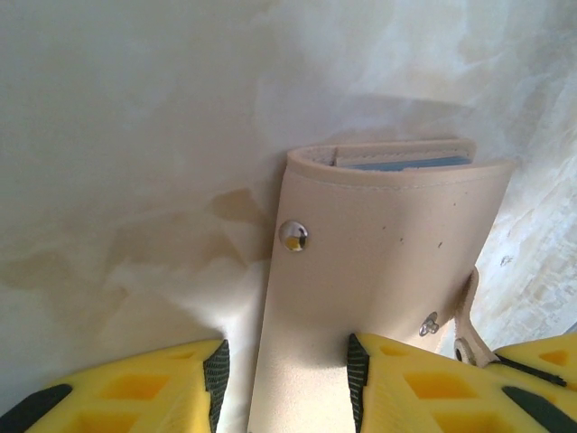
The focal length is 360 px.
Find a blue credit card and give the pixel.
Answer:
[411,164]

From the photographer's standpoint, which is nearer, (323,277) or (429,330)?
(323,277)

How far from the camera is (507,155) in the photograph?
5.36 inches

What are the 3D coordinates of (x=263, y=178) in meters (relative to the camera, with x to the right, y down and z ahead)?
(-0.005, -0.008, 0.075)

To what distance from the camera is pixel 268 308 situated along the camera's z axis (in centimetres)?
9.0

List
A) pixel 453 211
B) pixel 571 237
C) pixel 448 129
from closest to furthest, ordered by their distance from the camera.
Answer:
pixel 453 211, pixel 448 129, pixel 571 237

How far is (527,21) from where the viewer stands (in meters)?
0.105

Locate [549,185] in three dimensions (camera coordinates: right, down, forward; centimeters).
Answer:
(13.2, -1.6, 18.0)

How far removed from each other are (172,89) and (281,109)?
22mm

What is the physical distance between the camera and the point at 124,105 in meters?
0.053

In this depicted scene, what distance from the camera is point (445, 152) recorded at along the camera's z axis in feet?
0.348

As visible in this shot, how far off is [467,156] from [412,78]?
0.043m

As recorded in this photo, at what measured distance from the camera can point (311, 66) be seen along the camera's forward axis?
6.9cm

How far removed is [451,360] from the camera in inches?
2.87

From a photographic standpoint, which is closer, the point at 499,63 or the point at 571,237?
the point at 499,63

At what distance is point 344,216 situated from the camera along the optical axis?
72 millimetres

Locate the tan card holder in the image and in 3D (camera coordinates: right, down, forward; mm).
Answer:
(379, 261), at (20, 10, 79)

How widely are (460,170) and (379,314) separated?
0.039m
